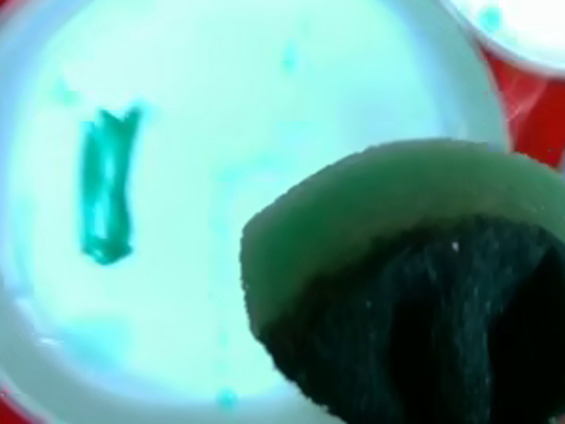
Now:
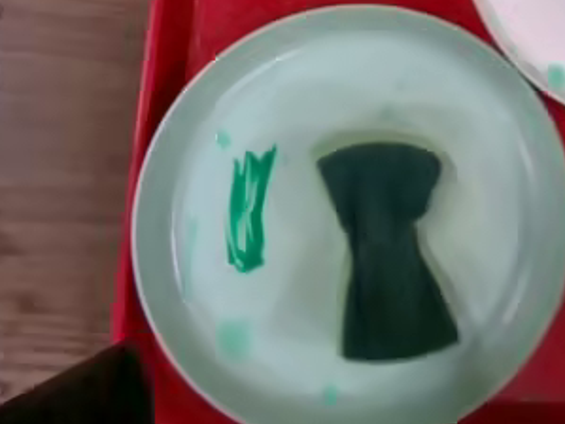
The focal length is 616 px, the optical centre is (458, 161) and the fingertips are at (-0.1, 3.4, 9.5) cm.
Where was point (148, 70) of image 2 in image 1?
out of view
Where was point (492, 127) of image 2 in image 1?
[415, 82]
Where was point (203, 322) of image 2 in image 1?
[47, 329]
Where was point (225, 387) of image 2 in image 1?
[84, 407]
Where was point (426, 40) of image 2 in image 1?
out of view
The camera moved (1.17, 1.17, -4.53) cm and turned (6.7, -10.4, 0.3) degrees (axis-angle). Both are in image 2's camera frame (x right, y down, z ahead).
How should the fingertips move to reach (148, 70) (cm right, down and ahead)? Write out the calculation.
Same point in image 1: out of view, so can't triangulate
Depth ≈ 23.6 cm
Right of the camera = (x - centre x) · depth / focal length = (148 - 458) · 23.6 / 616 = -11.9 cm
Down from the camera = (y - centre y) · depth / focal length = (70 - 161) · 23.6 / 616 = -3.5 cm
Offset = (right, down, depth) - fingertips = (-11.9, -3.5, 23.6) - (-0.1, 3.4, 9.5) = (-11.8, -6.9, 14.1) cm
Is that point where the fingertips would close? no
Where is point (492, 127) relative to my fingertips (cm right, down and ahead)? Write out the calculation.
Same point in image 1: (415, 82)
Lens distortion: small
Corrected for the turn = (415, 82) rotated by (-6.7, 10.4, -0.3) degrees = (527, 154)
Disparity in x = 527 - 492 = 35 px
Pixels from centre = 527 - 458 = 69 px
Depth = (focal length · move right - pixels from centre · move ahead) / disparity = (616 · 1.17 - 69 · (-4.53)) / 35 = (720.72 - (-312.57)) / 35 = 1033.29 / 35 = 29.5 cm
Right of the camera = (x - centre x) · depth / focal length = (492 - 458) · 29.5 / 616 = 1.6 cm
Down from the camera = (y - centre y) · depth / focal length = (127 - 161) · 29.5 / 616 = -1.6 cm
Offset = (right, down, depth) - fingertips = (1.6, -1.6, 29.5) - (-0.1, 3.4, 9.5) = (1.7, -5.0, 20.0) cm
Is that point where the fingertips would close? no
